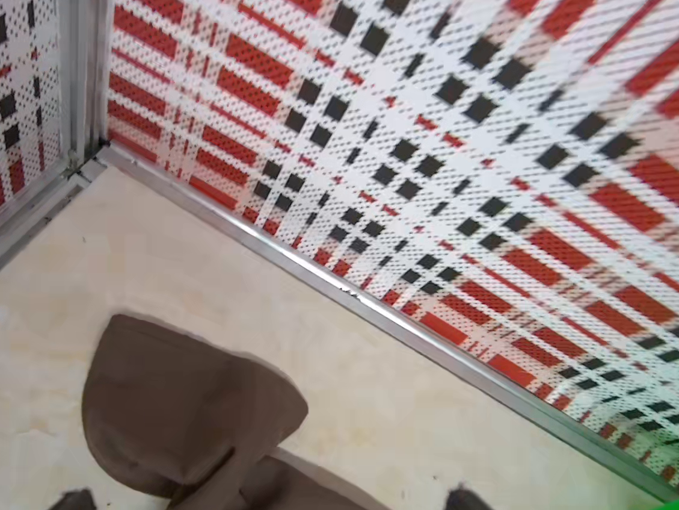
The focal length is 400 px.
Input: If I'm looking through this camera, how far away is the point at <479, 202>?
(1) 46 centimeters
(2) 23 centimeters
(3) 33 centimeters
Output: 1
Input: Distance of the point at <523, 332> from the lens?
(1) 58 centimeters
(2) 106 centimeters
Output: 1
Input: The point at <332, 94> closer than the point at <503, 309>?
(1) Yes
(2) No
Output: 1
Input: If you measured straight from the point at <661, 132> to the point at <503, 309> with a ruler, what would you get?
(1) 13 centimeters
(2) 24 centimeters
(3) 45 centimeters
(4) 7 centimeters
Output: 2
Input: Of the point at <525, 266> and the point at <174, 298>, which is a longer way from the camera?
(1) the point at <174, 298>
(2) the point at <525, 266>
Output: 2
